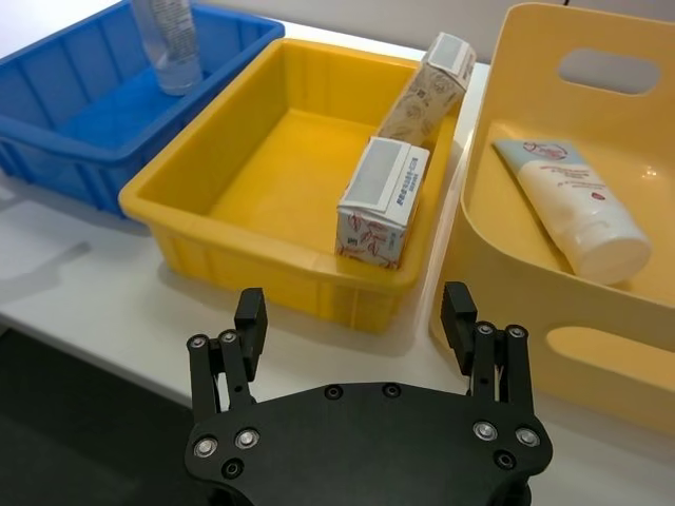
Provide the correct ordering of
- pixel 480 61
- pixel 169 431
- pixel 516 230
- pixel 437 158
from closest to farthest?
1. pixel 437 158
2. pixel 516 230
3. pixel 480 61
4. pixel 169 431

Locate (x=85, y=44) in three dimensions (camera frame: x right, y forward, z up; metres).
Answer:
(-0.232, 0.375, 0.190)

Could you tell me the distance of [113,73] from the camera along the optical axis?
0.412 metres

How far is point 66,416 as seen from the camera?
85.1 cm

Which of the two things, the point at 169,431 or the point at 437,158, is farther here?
the point at 169,431

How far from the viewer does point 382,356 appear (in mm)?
262

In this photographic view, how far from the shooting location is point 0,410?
2.781 ft

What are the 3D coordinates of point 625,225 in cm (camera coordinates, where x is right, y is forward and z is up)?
(18.7, 26.7, 1.7)

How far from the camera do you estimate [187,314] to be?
0.895 ft

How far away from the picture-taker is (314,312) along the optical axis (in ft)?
0.877

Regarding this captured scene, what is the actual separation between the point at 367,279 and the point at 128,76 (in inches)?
14.79

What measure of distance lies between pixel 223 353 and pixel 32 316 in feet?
0.663

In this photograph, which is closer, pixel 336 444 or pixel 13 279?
pixel 336 444

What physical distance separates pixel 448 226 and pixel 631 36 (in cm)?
20.2

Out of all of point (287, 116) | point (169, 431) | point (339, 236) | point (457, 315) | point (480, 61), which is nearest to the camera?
point (457, 315)

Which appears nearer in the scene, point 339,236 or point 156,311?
point 339,236

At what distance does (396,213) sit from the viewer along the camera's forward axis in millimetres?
191

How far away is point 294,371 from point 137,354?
0.323ft

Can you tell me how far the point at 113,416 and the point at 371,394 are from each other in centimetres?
94.0

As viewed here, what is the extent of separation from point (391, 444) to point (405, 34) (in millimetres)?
511

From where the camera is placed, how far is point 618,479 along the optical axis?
220 millimetres

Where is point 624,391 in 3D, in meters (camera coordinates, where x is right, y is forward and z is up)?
(0.147, 0.211, -0.072)

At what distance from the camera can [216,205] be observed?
325 millimetres
